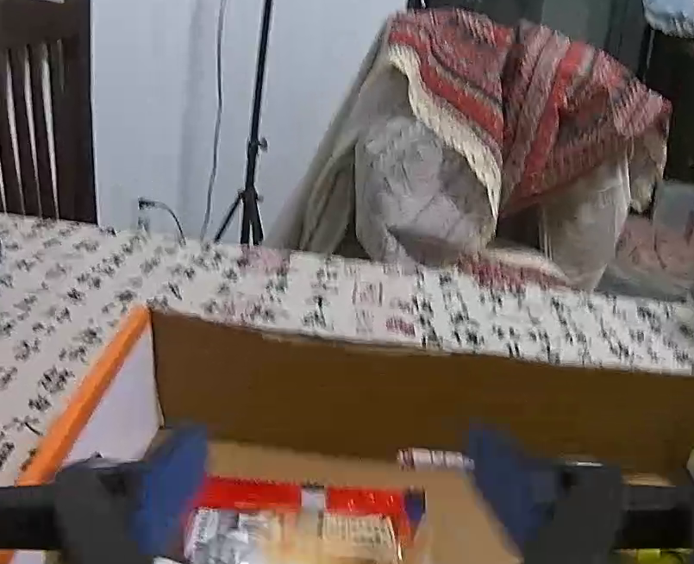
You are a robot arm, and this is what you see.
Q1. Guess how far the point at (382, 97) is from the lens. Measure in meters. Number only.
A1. 1.064

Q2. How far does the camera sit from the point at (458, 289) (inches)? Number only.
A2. 21.8

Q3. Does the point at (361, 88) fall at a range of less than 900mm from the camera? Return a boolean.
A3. false

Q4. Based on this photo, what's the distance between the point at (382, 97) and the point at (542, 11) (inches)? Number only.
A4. 39.9

